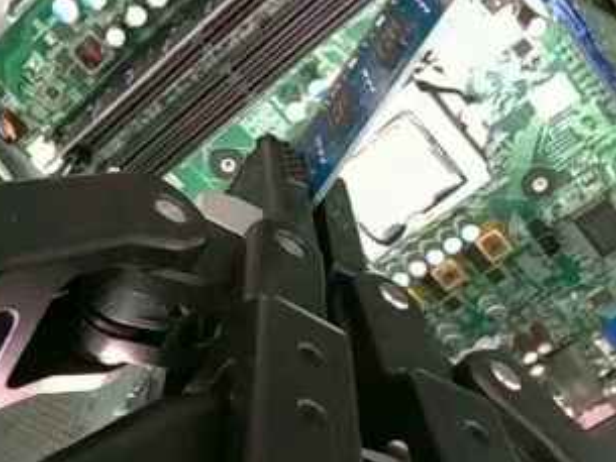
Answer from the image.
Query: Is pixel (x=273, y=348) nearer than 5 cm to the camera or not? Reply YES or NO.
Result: NO
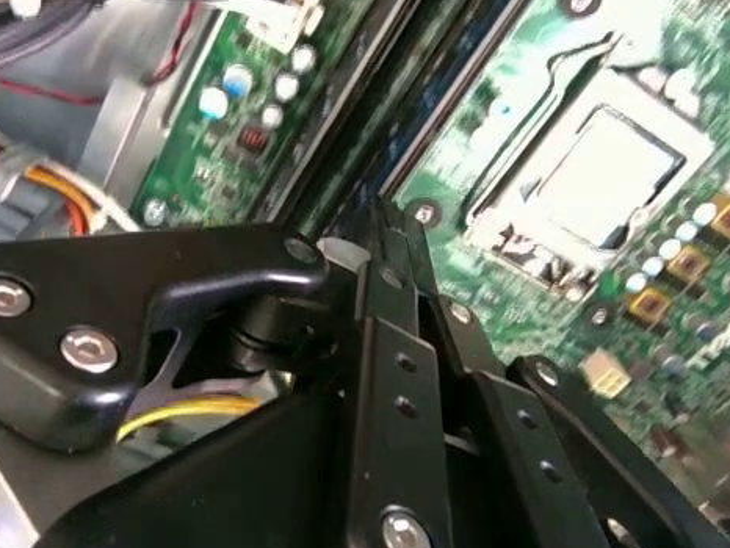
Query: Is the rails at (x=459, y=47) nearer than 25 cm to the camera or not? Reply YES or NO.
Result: YES
